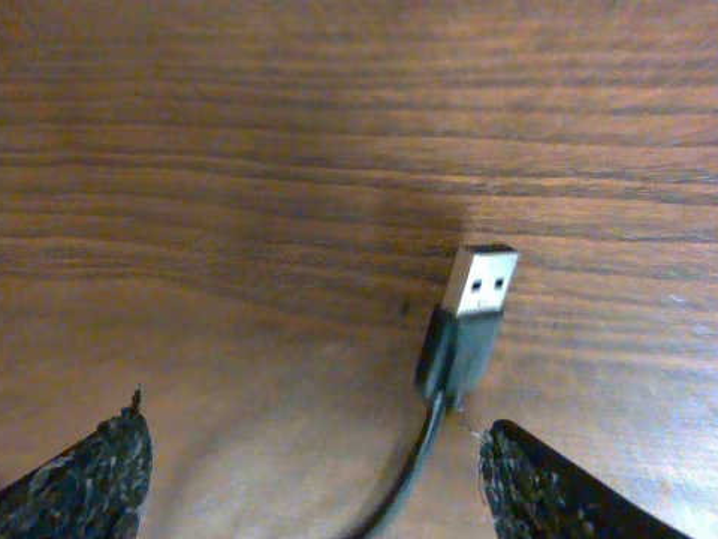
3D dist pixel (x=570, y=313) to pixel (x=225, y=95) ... 9.0 centimeters
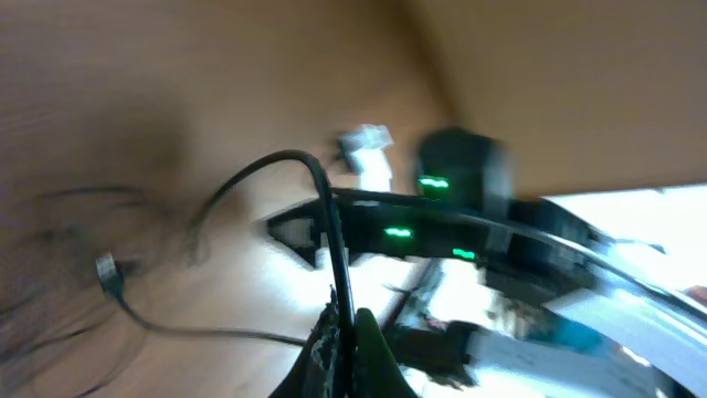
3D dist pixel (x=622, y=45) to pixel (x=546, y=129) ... 21.0 centimeters
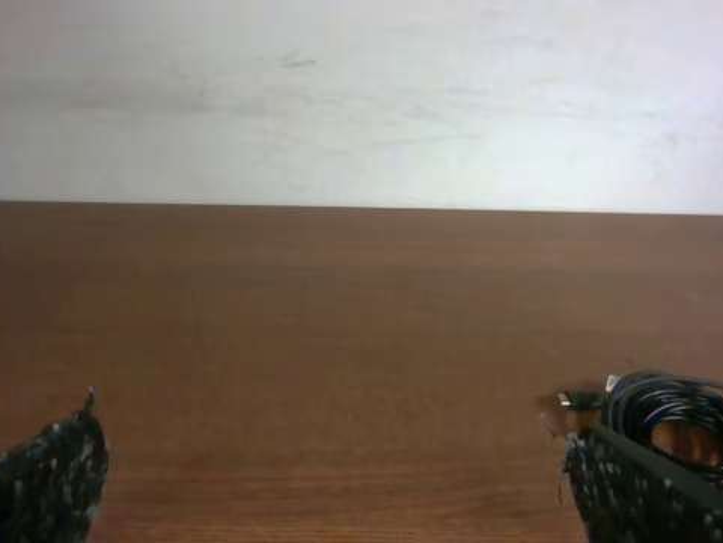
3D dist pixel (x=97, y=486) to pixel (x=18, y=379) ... 31.4 centimeters
